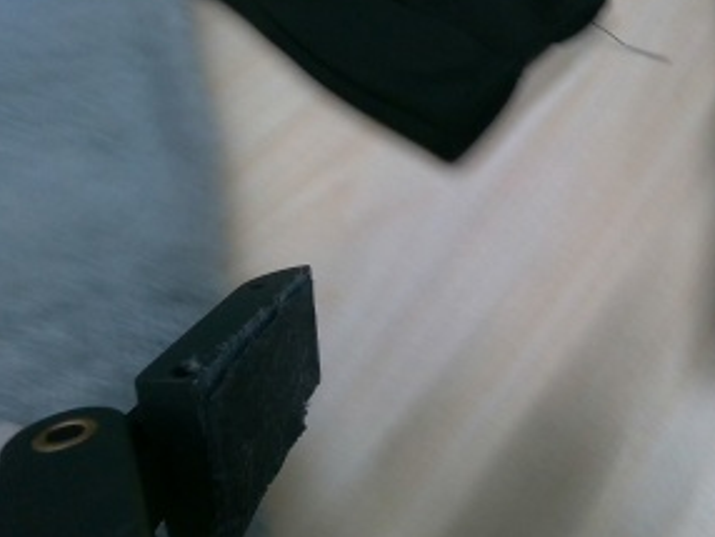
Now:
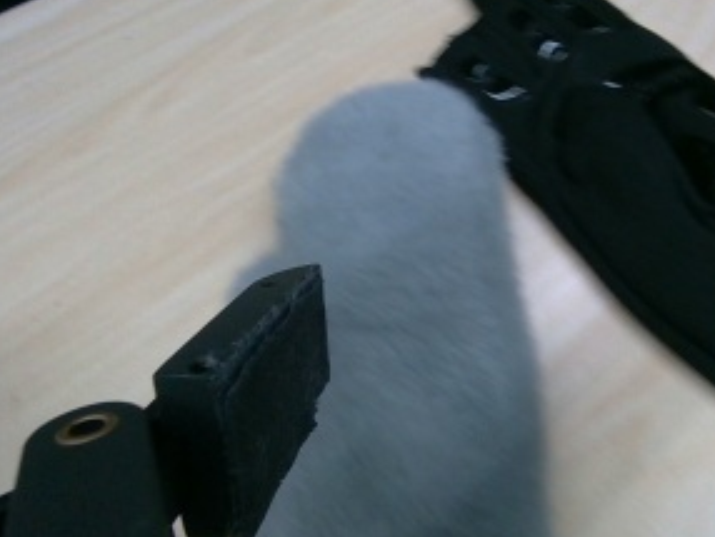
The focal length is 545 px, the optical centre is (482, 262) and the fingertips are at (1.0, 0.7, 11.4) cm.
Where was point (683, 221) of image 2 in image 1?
out of view
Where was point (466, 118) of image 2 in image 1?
out of view
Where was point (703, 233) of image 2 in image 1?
[397, 8]
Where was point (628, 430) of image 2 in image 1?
[330, 194]
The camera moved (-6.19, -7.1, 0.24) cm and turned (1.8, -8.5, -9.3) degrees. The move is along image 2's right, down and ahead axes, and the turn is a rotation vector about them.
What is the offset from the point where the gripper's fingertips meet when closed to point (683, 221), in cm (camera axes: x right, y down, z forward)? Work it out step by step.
Same point in image 1: out of view, so can't triangulate
Depth ≈ 18.2 cm
Right of the camera = (x - centre x) * depth / focal length = (683 - 482) * 18.2 / 545 = 6.7 cm
Down from the camera = (y - centre y) * depth / focal length = (221 - 262) * 18.2 / 545 = -1.4 cm
Offset = (right, down, depth) - fingertips = (6.7, -1.4, 18.2) - (1.0, 0.7, 11.4) = (5.7, -2.1, 6.8) cm
Between the fingers? no
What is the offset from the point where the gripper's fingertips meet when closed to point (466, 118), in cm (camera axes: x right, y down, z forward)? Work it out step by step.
Same point in image 1: out of view, so can't triangulate
Depth ≈ 20.9 cm
Right of the camera = (x - centre x) * depth / focal length = (466 - 482) * 20.9 / 545 = -0.6 cm
Down from the camera = (y - centre y) * depth / focal length = (118 - 262) * 20.9 / 545 = -5.5 cm
Offset = (right, down, depth) - fingertips = (-0.6, -5.5, 20.9) - (1.0, 0.7, 11.4) = (-1.6, -6.2, 9.5) cm
Between the fingers? no
